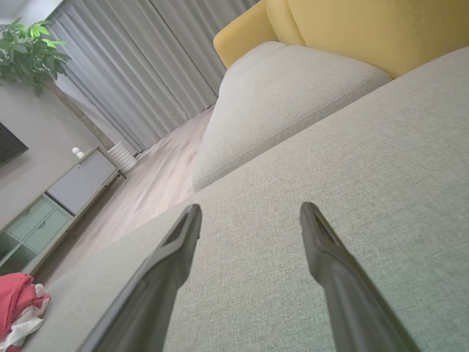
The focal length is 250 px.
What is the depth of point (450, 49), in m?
0.446
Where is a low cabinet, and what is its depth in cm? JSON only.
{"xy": [77, 181], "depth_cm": 246.2}
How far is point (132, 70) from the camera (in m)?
3.514
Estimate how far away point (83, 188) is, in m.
2.486
